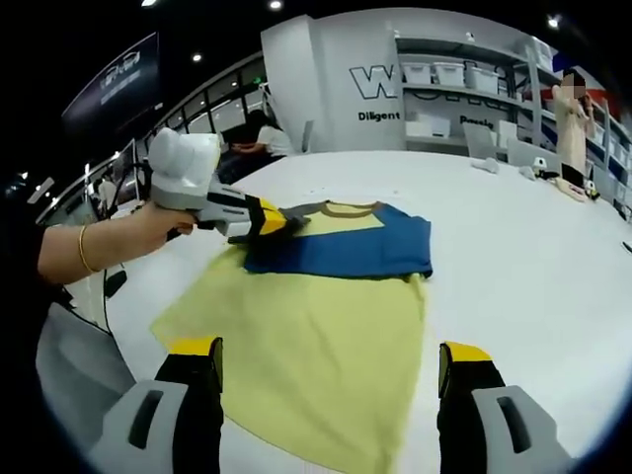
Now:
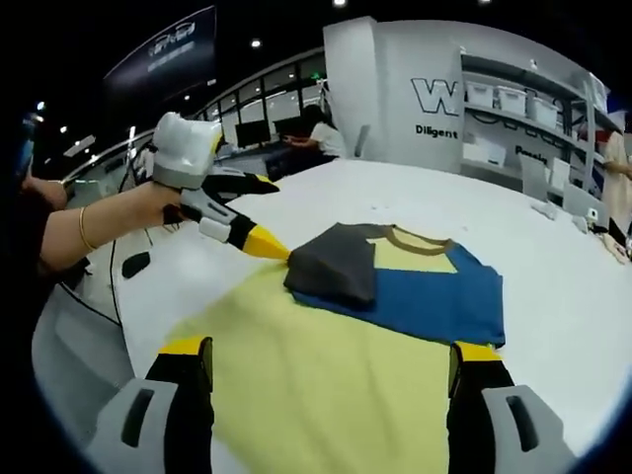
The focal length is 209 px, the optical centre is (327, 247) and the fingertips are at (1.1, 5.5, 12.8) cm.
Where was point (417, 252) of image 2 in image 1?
[347, 217]
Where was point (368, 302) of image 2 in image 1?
[305, 260]
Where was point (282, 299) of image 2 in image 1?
[237, 273]
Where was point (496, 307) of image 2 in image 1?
[422, 245]
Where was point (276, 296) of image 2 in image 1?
[232, 272]
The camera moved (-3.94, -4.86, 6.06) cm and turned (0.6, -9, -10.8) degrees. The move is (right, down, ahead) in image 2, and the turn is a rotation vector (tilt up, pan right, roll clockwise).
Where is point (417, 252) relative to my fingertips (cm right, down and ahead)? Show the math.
In image 1: (347, 217)
Lens distortion: too large to triangulate
Estimated depth ≈ 33.8 cm
Right of the camera ≈ 15.5 cm
Down from the camera ≈ 0.9 cm
From the fingertips = (right, down, depth) - fingertips = (15.5, 0.9, 33.8) - (1.1, 5.5, 12.8) = (14.4, -4.6, 21.0) cm
Between the fingers? no
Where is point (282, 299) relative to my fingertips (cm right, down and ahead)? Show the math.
In image 1: (237, 273)
Lens distortion: small
Without the rotation = (237, 273) rotated by (-0.6, 9, 10.8) degrees = (270, 260)
Parallax in y = 260 - 299 = -39 px
Pixels from centre = 260 - 247 = 13 px
Depth = (focal length · move down - pixels from centre · move ahead) / parallax = (209 · (-4.86) - 13 · 6.06) / (-39) = (-1015.74 - 78.78) / (-39) = -1094.52 / (-39) = 28.1 cm
Right of the camera ≈ -6.3 cm
Down from the camera ≈ 7.4 cm
From the fingertips = (right, down, depth) - fingertips = (-6.3, 7.4, 28.1) - (1.1, 5.5, 12.8) = (-7.4, 1.9, 15.3) cm
Between the fingers? no
